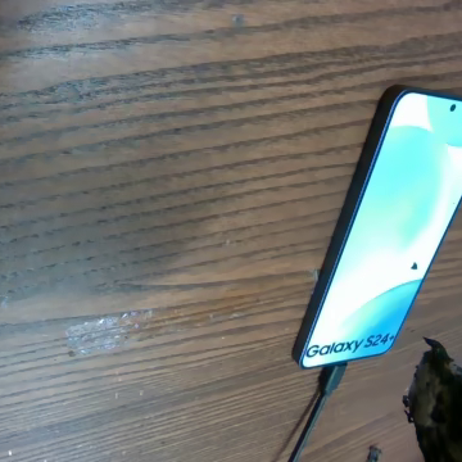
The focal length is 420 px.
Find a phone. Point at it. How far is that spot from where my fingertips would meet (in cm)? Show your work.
Where the fingertips would meet: at (177, 380), depth ~ 9.5 cm
Phone: at (433, 127), depth ~ 19.0 cm
Ahead = object depth - fingertip depth = 19.0 - 9.5 = 9.5 cm
Right of the fingertips ~ 11.6 cm
Down from the fingertips ~ -8.2 cm
Distance = sqrt(ahead**2 + right**2 + down**2) = sqrt(9.5**2 + 11.6**2 + (-8.2)**2) = 17.1 cm
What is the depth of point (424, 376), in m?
0.086
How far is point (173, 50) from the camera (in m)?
0.138
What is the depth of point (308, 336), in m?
0.228
